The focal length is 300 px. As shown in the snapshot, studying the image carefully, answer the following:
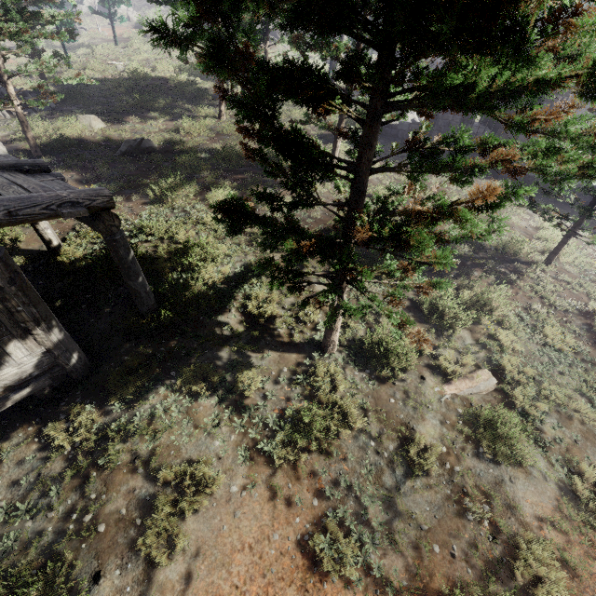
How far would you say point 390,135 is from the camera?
20156 mm

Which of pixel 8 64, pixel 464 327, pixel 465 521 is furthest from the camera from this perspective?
pixel 8 64

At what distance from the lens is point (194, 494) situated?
519cm

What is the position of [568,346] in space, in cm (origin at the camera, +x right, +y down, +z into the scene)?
(816, 148, 899)

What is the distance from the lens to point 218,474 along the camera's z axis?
5.47 meters

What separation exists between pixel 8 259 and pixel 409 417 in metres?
8.23

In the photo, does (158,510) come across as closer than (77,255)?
Yes

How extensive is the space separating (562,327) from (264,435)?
10.4 m

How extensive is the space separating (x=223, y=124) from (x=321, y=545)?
21924 millimetres

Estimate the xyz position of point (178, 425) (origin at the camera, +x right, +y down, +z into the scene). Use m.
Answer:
(-2.41, 2.56, 6.00)

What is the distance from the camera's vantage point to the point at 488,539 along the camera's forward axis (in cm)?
525

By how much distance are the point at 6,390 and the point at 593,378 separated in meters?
14.0

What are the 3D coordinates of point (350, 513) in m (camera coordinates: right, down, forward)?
(0.96, 3.95, 5.46)

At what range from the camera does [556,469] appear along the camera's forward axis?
6.41 metres

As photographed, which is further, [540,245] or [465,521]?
[540,245]

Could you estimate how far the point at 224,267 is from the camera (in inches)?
381

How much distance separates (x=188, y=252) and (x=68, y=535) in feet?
23.1

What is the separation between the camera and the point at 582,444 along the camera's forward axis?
695cm

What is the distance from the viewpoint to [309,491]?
221 inches

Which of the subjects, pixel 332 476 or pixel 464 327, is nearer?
pixel 332 476

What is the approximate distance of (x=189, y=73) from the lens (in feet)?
88.8

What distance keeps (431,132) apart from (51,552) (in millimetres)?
23987

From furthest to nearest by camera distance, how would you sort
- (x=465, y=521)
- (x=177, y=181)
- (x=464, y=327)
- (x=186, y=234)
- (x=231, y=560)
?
(x=177, y=181), (x=186, y=234), (x=464, y=327), (x=465, y=521), (x=231, y=560)
